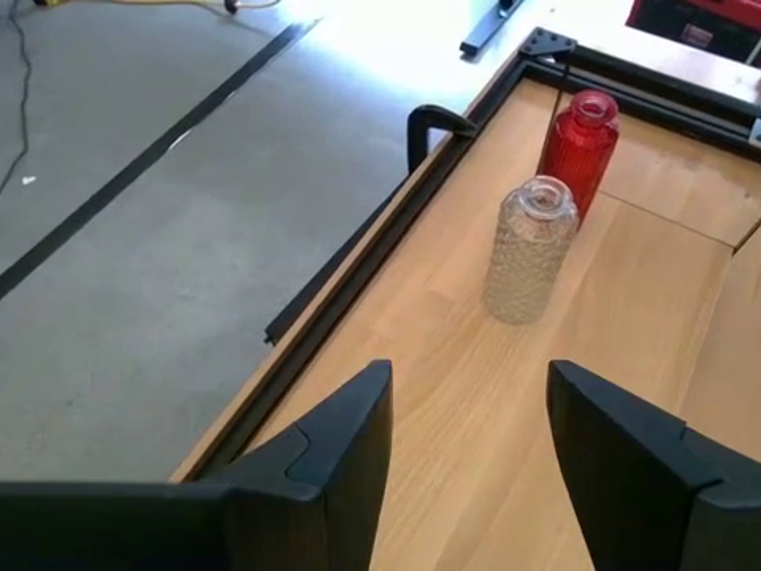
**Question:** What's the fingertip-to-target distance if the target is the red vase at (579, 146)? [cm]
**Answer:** 32.6

